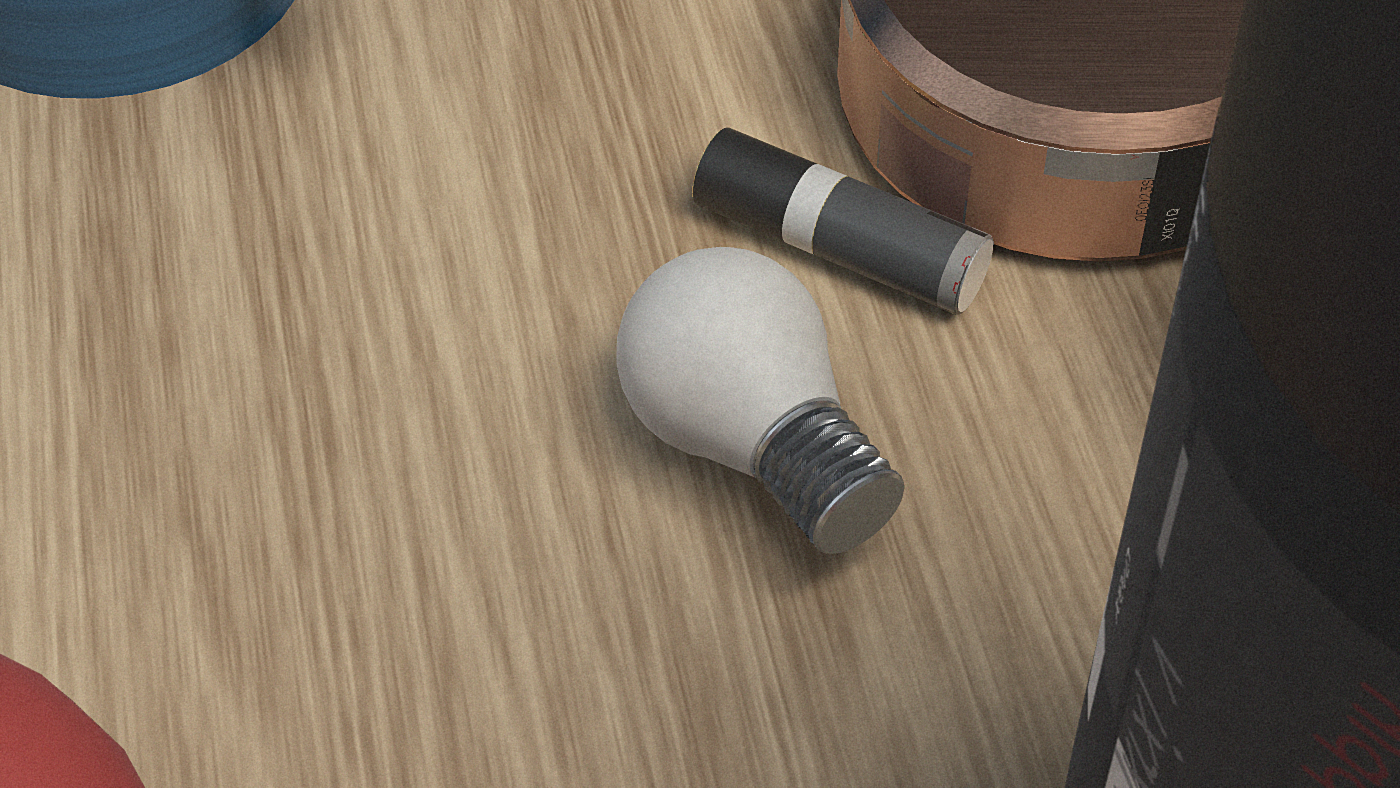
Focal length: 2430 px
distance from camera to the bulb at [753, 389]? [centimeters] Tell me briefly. Its depth is about 36.1 centimeters.
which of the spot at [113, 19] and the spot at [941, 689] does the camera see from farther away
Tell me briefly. The spot at [113, 19] is the more distant one.
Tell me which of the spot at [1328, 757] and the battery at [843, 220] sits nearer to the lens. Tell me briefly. The spot at [1328, 757], I think.
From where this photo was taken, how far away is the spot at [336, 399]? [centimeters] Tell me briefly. Looks like 39.3 centimeters.
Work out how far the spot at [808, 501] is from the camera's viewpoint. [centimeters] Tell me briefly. Close to 35.7 centimeters.
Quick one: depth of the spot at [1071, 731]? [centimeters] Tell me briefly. About 35.5 centimeters.
